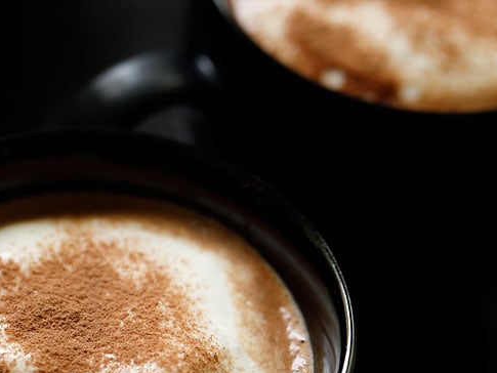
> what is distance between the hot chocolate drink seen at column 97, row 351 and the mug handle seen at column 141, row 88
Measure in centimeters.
7.9 cm
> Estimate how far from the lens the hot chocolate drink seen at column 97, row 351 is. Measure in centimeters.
25.7 cm
